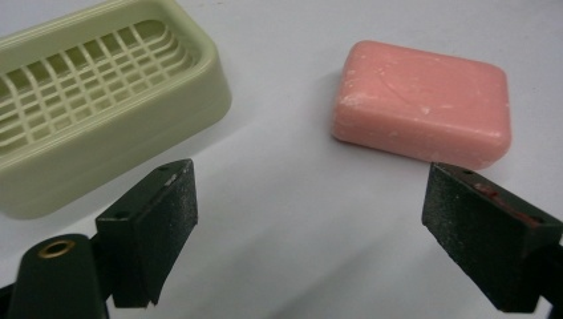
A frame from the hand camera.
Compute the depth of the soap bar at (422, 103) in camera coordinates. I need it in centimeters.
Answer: 12.7cm
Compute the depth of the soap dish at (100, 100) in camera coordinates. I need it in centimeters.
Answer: 14.4cm
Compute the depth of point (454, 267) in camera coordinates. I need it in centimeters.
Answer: 11.9cm
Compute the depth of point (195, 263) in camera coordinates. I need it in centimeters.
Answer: 12.0cm
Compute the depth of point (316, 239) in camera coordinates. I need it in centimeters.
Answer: 12.5cm
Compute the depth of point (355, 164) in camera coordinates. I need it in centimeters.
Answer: 14.4cm
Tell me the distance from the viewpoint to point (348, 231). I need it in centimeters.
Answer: 12.7cm
